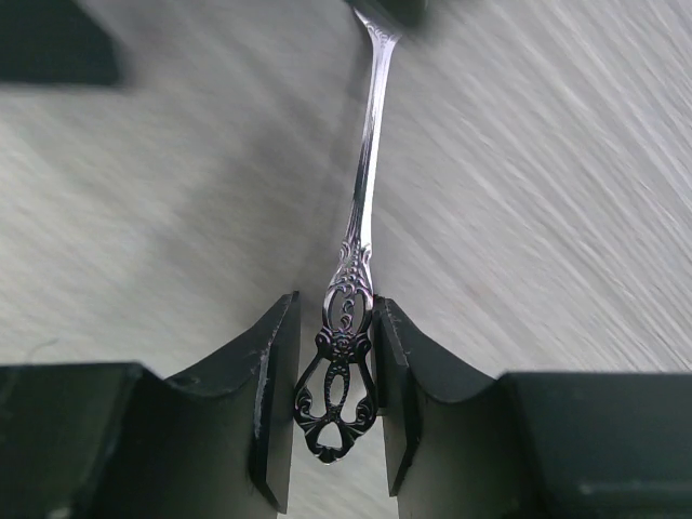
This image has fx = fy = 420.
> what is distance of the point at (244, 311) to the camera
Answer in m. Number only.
0.148
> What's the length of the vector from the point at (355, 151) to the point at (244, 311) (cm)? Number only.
6.8
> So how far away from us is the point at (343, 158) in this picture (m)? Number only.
0.149
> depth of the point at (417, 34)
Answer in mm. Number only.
149
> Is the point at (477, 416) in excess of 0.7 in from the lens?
yes
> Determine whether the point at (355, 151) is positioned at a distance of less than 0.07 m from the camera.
no
